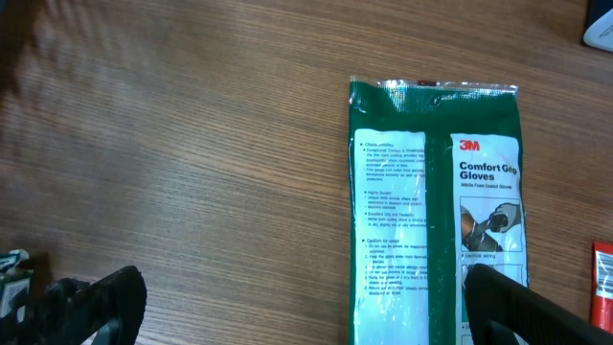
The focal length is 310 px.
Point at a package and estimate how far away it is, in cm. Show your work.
Location: (439, 219)
Opposite edges: (353, 212), (523, 211)
Apparent size = sqrt((523 - 353)^2 + (212 - 211)^2) = 170 px
Actual size: about 12.8 cm
Depth = focal length * actual size / apparent size = 310 * 12.8 / 170 = 23.3 cm
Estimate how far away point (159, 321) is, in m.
0.218
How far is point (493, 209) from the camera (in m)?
0.224
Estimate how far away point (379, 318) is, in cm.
21.0
